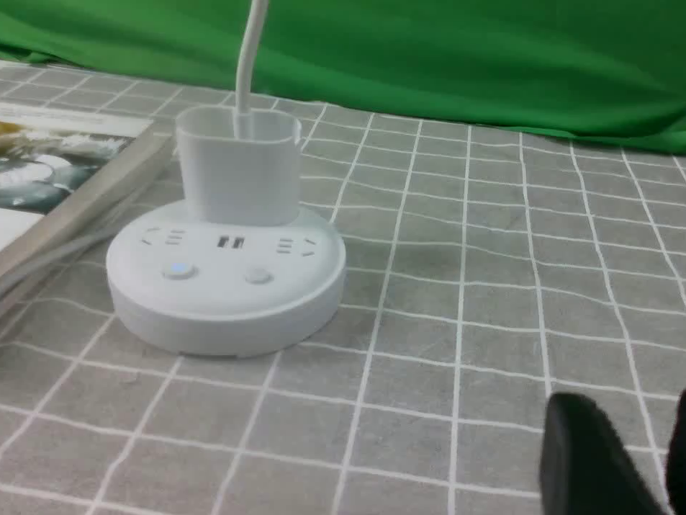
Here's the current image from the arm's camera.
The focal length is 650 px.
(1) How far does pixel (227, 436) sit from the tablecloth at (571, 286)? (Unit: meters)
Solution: Roughly 0.243m.
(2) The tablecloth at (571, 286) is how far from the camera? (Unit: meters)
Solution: Maybe 0.421m.
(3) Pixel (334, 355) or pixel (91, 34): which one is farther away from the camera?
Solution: Pixel (91, 34) is the farther one.
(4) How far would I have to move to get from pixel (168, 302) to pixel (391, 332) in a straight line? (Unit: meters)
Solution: They're about 0.122m apart.
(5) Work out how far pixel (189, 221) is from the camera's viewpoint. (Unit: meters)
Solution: Roughly 0.402m.
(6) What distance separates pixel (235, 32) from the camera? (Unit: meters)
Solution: Approximately 0.652m.
